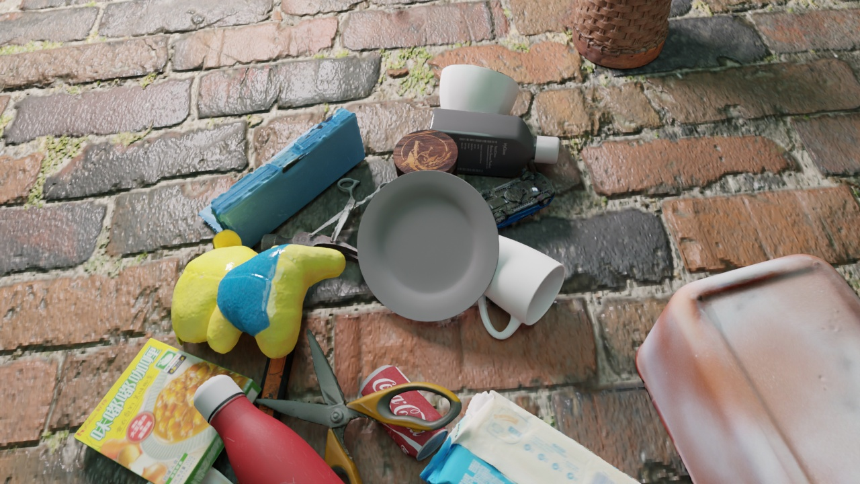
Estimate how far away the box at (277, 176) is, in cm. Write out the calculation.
Edge pixels: (216, 232), (358, 124)
Real size parallel to the image plane ~ 24.4 cm
Size in the image = sqrt((358 - 216)**2 + (232 - 124)**2) = 178 px
Focal length ~ 620 px
Depth = focal length * real size / size in the image = 620 * 24.4 / 178 = 85.0 cm
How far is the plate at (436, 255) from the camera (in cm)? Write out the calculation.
Edge pixels: (427, 170), (427, 322)
Real size parallel to the image plane ~ 18.0 cm
Size in the image = 322 - 170 = 152 px
Depth = focal length * real size / size in the image = 620 * 18.0 / 152 = 73.4 cm
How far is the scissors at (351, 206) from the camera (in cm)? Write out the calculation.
Edge pixels: (310, 236), (388, 182)
Real size parallel to the image plane ~ 12.7 cm
Size in the image = sqrt((388 - 310)**2 + (236 - 182)**2) = 95 px
Depth = focal length * real size / size in the image = 620 * 12.7 / 95 = 82.9 cm
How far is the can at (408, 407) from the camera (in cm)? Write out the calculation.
Edge pixels: (371, 372), (436, 450)
Real size parallel to the image plane ~ 10.8 cm
Size in the image = sqrt((436 - 371)**2 + (450 - 372)**2) = 102 px
Depth = focal length * real size / size in the image = 620 * 10.8 / 102 = 65.6 cm
